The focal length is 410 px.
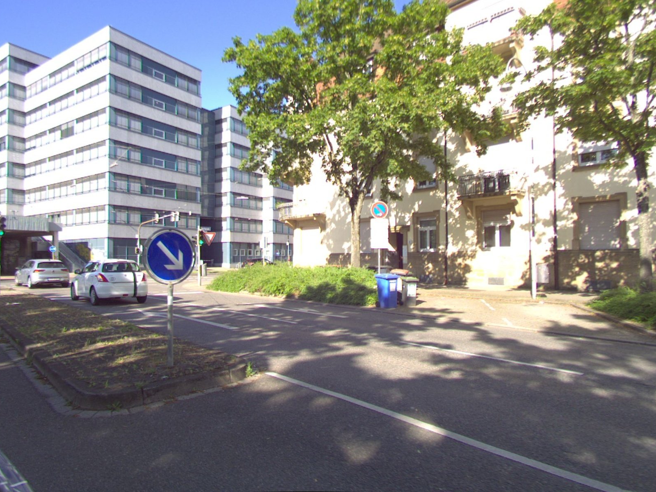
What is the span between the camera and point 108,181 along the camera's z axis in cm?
4672

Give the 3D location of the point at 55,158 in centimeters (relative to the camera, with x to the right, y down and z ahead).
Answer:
(-3682, -1159, 5378)

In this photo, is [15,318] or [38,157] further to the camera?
[38,157]

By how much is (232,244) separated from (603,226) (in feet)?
172

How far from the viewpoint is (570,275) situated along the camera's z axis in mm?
17611

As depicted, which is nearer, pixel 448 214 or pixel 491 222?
pixel 491 222

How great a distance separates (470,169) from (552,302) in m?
8.74

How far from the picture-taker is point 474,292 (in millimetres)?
17287

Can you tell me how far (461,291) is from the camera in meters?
18.0

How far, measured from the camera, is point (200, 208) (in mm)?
58223

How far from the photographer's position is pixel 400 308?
1302 centimetres

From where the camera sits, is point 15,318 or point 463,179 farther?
point 463,179

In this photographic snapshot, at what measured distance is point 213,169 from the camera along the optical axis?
63.4 m

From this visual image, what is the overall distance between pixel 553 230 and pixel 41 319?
18.6 meters

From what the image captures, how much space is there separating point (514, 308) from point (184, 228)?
50073mm

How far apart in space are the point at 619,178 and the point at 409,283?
32.8 feet

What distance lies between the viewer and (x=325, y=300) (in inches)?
576

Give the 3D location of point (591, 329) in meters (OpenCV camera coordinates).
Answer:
(5.82, 1.78, 9.32)

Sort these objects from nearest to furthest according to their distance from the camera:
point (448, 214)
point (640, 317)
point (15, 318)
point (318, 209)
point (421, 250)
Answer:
1. point (15, 318)
2. point (640, 317)
3. point (448, 214)
4. point (421, 250)
5. point (318, 209)

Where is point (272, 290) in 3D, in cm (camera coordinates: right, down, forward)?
(-227, 176, 1649)

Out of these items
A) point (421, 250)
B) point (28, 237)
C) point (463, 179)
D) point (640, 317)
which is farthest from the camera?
point (28, 237)

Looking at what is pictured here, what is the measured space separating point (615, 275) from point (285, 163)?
14.6 m

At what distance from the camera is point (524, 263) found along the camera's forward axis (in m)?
18.8
